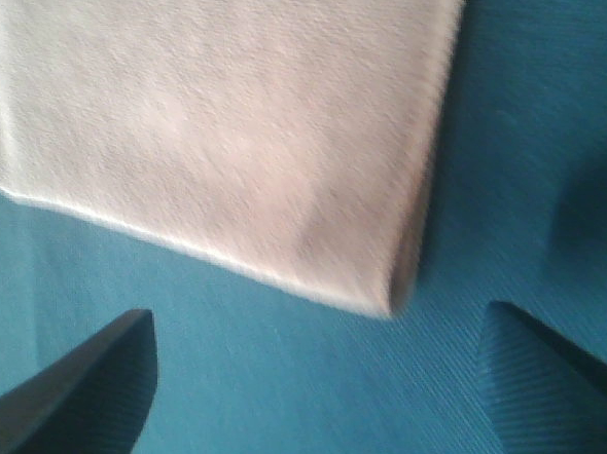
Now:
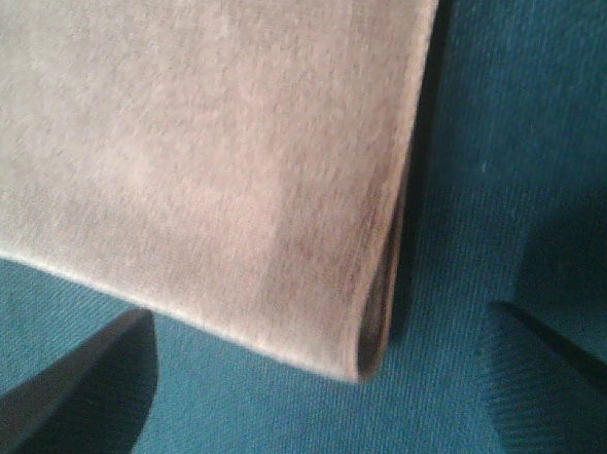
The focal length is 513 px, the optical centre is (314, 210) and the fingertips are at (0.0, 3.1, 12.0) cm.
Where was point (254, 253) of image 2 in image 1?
[288, 198]
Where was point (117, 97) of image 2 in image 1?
[152, 47]
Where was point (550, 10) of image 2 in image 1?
out of view
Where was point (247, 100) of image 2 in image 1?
[280, 53]
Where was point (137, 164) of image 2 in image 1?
[172, 114]
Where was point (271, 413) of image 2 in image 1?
[300, 351]
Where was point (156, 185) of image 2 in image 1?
[192, 134]
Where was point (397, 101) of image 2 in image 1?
[430, 53]
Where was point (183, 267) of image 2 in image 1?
[220, 212]
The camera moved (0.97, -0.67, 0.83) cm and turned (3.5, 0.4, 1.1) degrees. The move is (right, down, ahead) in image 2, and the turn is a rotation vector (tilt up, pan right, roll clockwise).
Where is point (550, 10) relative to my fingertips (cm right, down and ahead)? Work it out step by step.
In image 1: out of view, so can't triangulate
Estimated depth: about 12.1 cm
Right of the camera = (x - centre x) * depth / focal length = (550 - 314) * 12.1 / 513 = 5.6 cm
Down from the camera = (y - centre y) * depth / focal length = (10 - 210) * 12.1 / 513 = -4.7 cm
From the fingertips = (right, down, depth) - fingertips = (5.6, -4.7, 12.1) - (0.0, 3.1, 12.0) = (5.6, -7.8, 0.1) cm
Between the fingers? no
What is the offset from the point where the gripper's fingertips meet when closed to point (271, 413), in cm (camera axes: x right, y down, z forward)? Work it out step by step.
In image 1: (300, 351)
Lens distortion: small
Without the rotation = (300, 351) rotated by (-3.5, -0.4, -1.1) degrees = (299, 386)
Parallax in x = 299 - 271 = 28 px
Pixels from centre = 299 - 314 = -15 px
Depth = (focal length * move right - pixels from centre * move ahead) / parallax = (513 * 0.97 - (-15) * 0.83) / 28 = (497.61 - (-12.45)) / 28 = 510.06 / 28 = 18.2 cm
Right of the camera = (x - centre x) * depth / focal length = (271 - 314) * 18.2 / 513 = -1.5 cm
Down from the camera = (y - centre y) * depth / focal length = (413 - 210) * 18.2 / 513 = 7.2 cm
From the fingertips = (right, down, depth) - fingertips = (-1.5, 7.2, 18.2) - (0.0, 3.1, 12.0) = (-1.5, 4.1, 6.2) cm
Between the fingers? no
